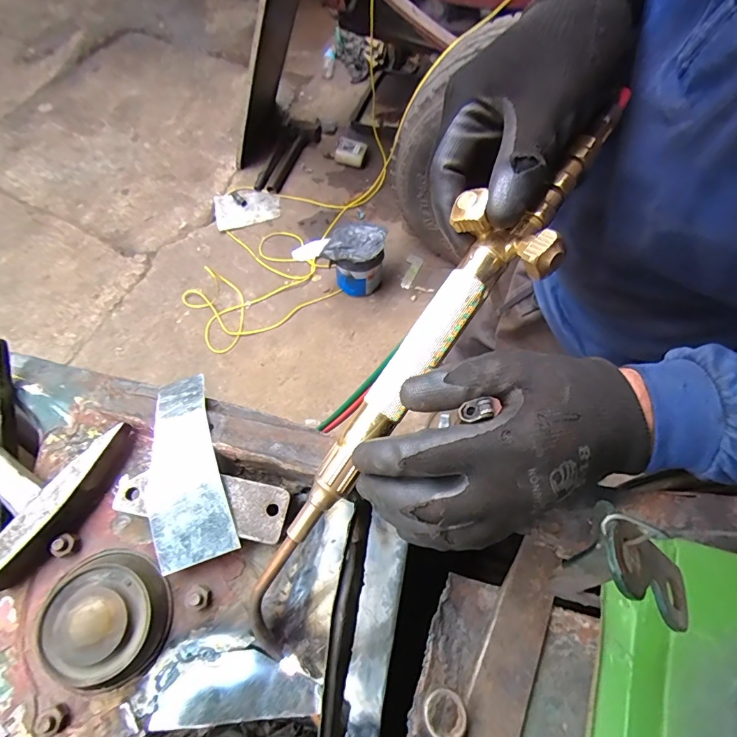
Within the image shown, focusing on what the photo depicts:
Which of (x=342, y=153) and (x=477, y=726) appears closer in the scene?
(x=477, y=726)

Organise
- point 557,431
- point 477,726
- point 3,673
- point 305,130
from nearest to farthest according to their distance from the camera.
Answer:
point 557,431 → point 3,673 → point 477,726 → point 305,130

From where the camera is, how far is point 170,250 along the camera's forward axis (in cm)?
163.3

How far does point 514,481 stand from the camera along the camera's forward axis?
0.694ft

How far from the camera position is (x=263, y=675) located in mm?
273

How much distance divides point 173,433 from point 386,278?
140.2cm

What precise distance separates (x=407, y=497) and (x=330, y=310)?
1.345 metres

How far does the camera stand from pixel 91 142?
74.17 inches

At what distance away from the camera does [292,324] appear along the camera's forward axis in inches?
58.86

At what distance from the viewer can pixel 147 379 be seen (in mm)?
1345

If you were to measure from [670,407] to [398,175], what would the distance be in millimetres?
1315

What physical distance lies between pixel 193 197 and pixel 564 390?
1.995 metres

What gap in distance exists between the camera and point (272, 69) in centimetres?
201.9

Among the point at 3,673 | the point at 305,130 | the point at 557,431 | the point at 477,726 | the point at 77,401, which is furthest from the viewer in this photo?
the point at 305,130

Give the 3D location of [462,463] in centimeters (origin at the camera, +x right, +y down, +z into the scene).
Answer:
(4.8, 4.9, 21.1)

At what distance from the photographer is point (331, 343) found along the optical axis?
1473 millimetres

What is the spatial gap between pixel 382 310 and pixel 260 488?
4.233 feet

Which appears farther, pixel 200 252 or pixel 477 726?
pixel 200 252

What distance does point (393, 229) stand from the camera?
5.835 ft

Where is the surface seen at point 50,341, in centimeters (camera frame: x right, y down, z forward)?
(-105.8, -8.9, 137.3)

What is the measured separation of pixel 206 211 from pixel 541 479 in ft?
6.170

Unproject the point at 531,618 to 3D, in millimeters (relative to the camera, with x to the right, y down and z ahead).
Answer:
(128, 195, 323)

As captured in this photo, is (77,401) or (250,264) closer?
(77,401)
